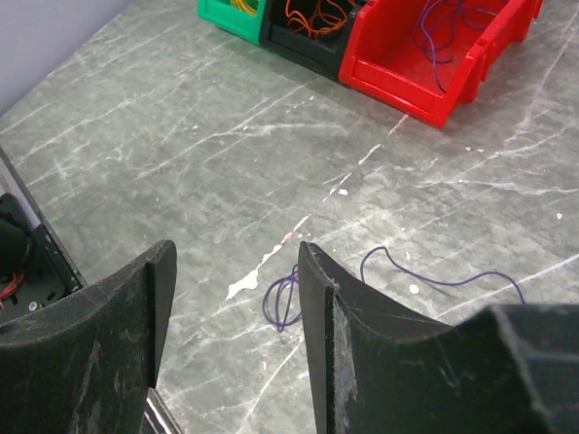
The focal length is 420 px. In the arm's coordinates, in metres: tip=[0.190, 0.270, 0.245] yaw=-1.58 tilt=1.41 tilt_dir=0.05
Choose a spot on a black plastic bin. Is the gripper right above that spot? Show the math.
Black plastic bin: at (315, 54)
Spot straight below the gripper: (334, 361)
Gap right in the picture: about 0.014 m, after correcting for the viewing angle (in raw pixels, the point is left of the landing spot)
Gap up in the picture: about 0.307 m
Picture right, in the arm's axes = (cos(yaw), sin(yaw)) = (cos(-1.58), sin(-1.58)) = (-0.009, -1.000)
Picture up, in the arm's axes = (-sin(yaw), cos(yaw)) = (1.000, -0.009)
Move = gap right * picture right + gap up * picture up = 0.014 * (-0.009, -1.000) + 0.307 * (1.000, -0.009) = (0.307, -0.017) m
Target = tip + move = (0.190, 0.270) + (0.307, -0.017) = (0.497, 0.253) m
Distance to move = sqrt(0.307^2 + (-0.017)^2) = 0.307 m
Lined up (within 0.02 m)? 0.307 >= 0.02, so no
